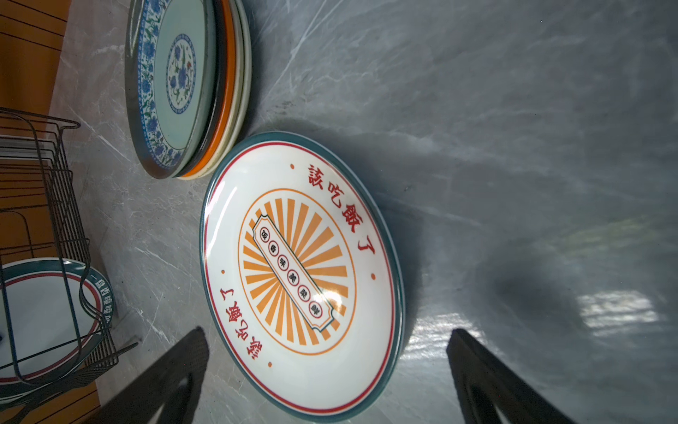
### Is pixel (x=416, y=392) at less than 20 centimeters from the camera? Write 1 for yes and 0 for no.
1

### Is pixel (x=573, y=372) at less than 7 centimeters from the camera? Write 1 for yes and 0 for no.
0

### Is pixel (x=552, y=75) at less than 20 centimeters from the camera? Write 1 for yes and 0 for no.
1

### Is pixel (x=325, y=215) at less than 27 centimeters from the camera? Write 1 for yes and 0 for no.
1

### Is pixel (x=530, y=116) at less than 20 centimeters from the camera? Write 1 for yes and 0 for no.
1

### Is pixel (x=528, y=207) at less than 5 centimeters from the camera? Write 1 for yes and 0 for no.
0

